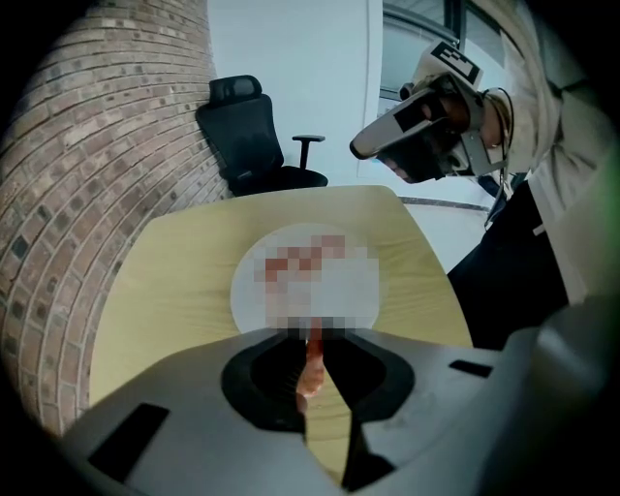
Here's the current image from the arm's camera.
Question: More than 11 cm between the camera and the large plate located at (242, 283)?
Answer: yep

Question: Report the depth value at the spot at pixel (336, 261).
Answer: The estimated depth of the spot at pixel (336, 261) from the camera is 16.2 cm.

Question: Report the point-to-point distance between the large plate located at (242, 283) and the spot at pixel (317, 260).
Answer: The distance of the large plate located at (242, 283) from the spot at pixel (317, 260) is about 8.7 cm.

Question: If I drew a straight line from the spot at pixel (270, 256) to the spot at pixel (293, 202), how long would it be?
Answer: The Euclidean distance from the spot at pixel (270, 256) to the spot at pixel (293, 202) measures 11.7 cm.

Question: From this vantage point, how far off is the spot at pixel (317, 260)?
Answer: The spot at pixel (317, 260) lies at roughly 16.5 cm from the camera.

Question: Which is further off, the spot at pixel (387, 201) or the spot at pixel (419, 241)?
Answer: Of the pair the spot at pixel (387, 201) and the spot at pixel (419, 241), the one farther out is the spot at pixel (387, 201).

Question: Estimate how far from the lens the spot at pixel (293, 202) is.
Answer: The distance from the camera to the spot at pixel (293, 202) comes out to 24.4 cm.

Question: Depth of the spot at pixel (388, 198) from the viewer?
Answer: The spot at pixel (388, 198) appears at a camera distance of 24.1 cm.

